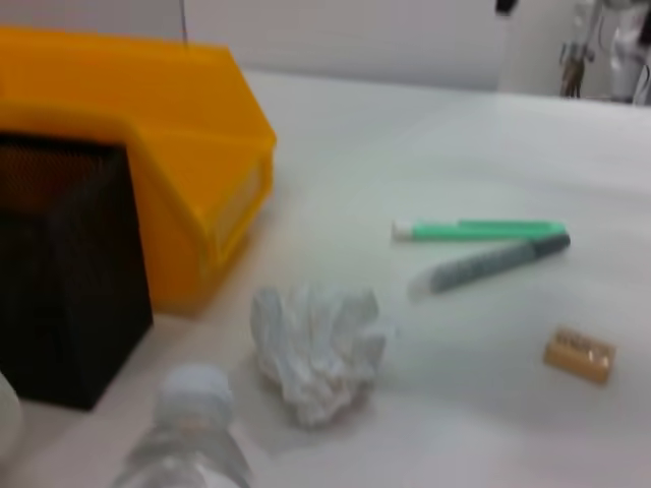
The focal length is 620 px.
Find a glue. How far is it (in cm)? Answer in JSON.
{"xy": [493, 261], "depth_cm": 41.1}
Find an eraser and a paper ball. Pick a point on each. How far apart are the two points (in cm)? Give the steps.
Eraser: pixel (579, 354), depth: about 33.4 cm
Paper ball: pixel (317, 345), depth: about 29.7 cm
Difference across the image: about 14.0 cm
Depth difference = 33.4 - 29.7 = 3.7 cm
Total distance = sqrt(difference across the image^2 + depth difference^2) = sqrt(14.0^2 + 3.7^2) = 14.5 cm
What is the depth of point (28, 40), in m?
0.440
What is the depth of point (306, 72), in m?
0.799
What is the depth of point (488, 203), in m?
0.506
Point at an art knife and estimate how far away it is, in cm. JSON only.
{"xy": [478, 230], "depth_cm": 45.0}
